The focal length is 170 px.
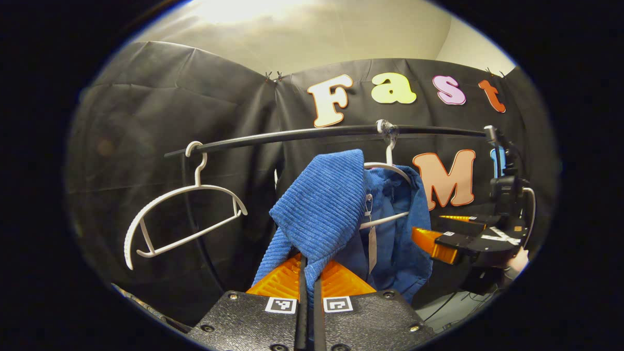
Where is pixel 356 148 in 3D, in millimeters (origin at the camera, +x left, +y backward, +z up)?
(-228, -825, 160)

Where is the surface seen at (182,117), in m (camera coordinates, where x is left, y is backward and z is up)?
(0.495, -0.453, 0.255)

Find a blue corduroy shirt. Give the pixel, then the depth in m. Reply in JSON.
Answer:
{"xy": [321, 210], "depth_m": 0.117}

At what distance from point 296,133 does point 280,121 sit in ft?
3.017

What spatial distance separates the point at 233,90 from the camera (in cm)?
72.5

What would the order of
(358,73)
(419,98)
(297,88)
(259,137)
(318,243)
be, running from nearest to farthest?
(318,243) < (259,137) < (419,98) < (358,73) < (297,88)

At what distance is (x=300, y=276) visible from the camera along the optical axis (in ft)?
0.300

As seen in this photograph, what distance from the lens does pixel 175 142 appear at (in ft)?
1.414

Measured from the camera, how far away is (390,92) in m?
0.733

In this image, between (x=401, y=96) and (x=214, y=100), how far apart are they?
3.099ft

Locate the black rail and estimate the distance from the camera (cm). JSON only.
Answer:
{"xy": [300, 135], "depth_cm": 26.8}

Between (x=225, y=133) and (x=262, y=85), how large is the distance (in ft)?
1.947

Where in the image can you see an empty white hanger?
(180, 216)

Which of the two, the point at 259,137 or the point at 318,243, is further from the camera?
the point at 259,137

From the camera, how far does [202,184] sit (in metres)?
0.545

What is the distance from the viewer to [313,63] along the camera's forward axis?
1.032 metres

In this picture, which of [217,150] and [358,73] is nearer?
[217,150]

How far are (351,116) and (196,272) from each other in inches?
44.19

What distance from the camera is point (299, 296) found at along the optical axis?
0.225ft

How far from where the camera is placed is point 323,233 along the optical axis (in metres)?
0.109
